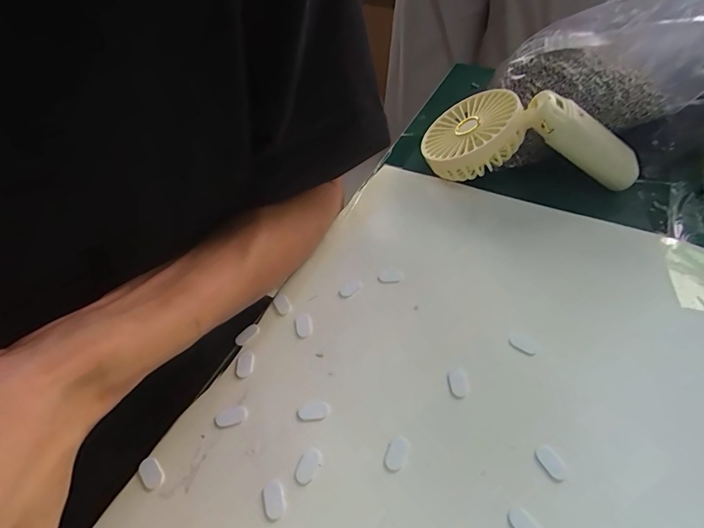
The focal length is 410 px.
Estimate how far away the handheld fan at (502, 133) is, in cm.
37.0
